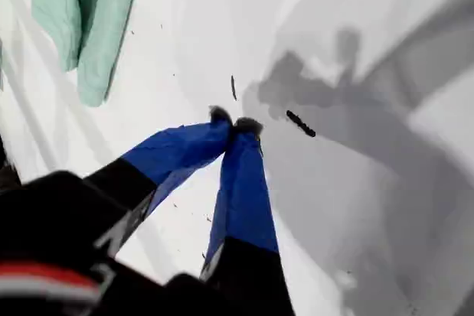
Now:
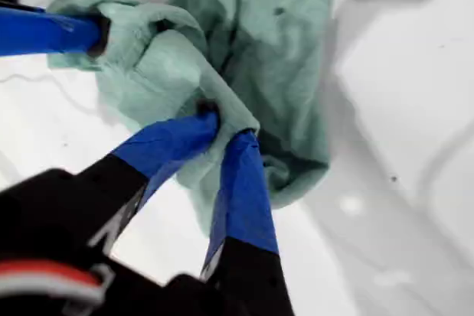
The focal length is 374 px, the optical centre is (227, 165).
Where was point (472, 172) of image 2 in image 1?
out of view
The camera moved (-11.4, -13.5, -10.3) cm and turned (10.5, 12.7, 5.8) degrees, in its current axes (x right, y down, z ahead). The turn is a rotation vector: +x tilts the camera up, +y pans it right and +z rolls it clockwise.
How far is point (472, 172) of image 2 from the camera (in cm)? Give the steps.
In image 1: out of view, so can't triangulate
Depth by eye ≈ 19.1 cm
